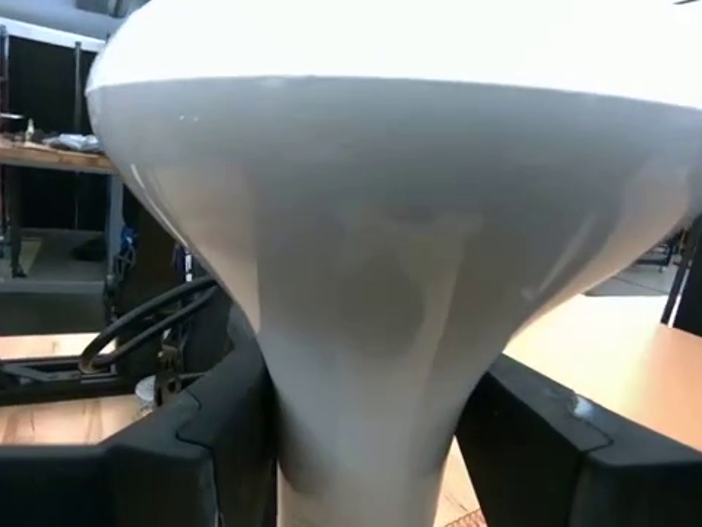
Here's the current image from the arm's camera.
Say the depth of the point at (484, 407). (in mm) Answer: Close to 84 millimetres.
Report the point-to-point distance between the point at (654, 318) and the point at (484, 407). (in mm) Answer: Around 1334 millimetres, point to point.
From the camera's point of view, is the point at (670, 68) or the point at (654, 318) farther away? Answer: That would be the point at (654, 318).
